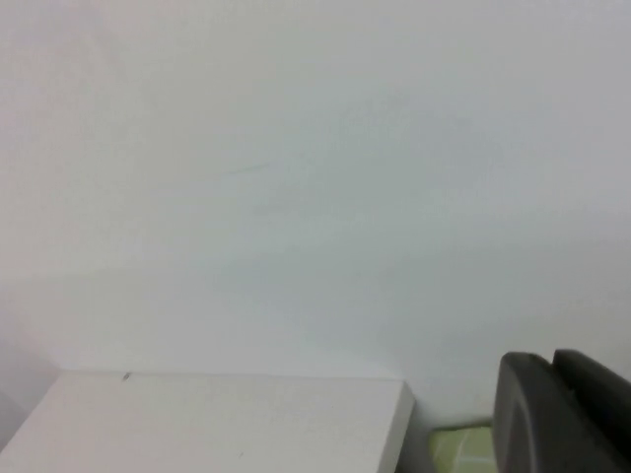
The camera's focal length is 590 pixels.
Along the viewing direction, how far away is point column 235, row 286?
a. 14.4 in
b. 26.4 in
b
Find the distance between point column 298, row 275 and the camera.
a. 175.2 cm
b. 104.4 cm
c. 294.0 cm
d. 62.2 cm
d
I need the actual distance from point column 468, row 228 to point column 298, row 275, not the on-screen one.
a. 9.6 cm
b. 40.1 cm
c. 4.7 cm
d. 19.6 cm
d
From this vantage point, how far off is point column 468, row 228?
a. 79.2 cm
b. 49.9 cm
b
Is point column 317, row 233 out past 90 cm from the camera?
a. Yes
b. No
b
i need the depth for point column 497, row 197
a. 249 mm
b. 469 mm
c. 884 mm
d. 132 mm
b
